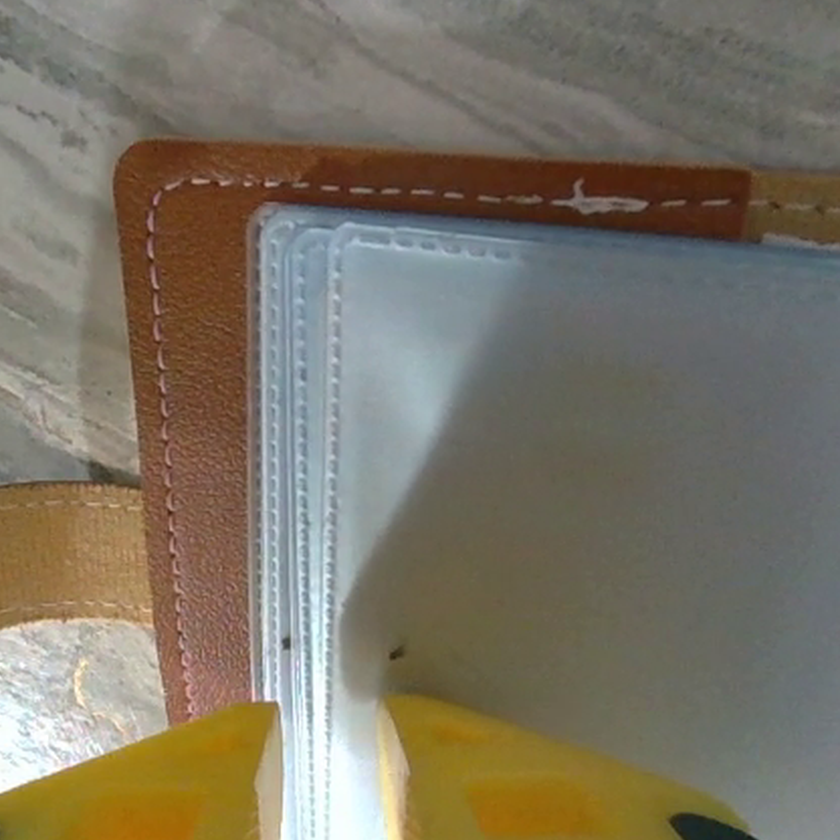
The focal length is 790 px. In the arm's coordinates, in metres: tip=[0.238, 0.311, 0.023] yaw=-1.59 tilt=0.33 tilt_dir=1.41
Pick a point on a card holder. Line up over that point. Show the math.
Card holder: at (620, 495)
Spot straight below the gripper: (346, 709)
Gap right in the image ≈ 0.028 m
Gap up in the image ≈ 0.034 m
Image right, in the arm's axes = (cos(yaw), sin(yaw)) = (cos(-1.59), sin(-1.59)) = (-0.019, -1.000)
Image up, in the arm's axes = (-sin(yaw), cos(yaw)) = (1.000, -0.019)
Move = gap right × image right + gap up × image up = 0.028 × (-0.019, -1.000) + 0.034 × (1.000, -0.019) = (0.033, -0.029) m
Target = tip + move = (0.238, 0.311) + (0.033, -0.029) = (0.271, 0.282) m
Distance to move = √(0.033² + (-0.029)²) = 0.044 m
Lined up before moving (within 0.02 m)? 0.044 ≥ 0.02, so no
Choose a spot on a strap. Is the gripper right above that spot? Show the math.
Strap: at (25, 552)
Spot straight below the gripper: (346, 709)
Gap right in the image ≈ -0.044 m
Gap up in the image ≈ 0.014 m
Image right, in the arm's axes = (cos(yaw), sin(yaw)) = (cos(-1.59), sin(-1.59)) = (-0.019, -1.000)
Image up, in the arm's axes = (-sin(yaw), cos(yaw)) = (1.000, -0.019)
Move = gap right × image right + gap up × image up = -0.044 × (-0.019, -1.000) + 0.014 × (1.000, -0.019) = (0.015, 0.044) m
Target = tip + move = (0.238, 0.311) + (0.015, 0.044) = (0.253, 0.355) m
Distance to move = √(0.015² + 0.044²) = 0.046 m
Lined up (within 0.02 m)? 0.046 ≥ 0.02, so no
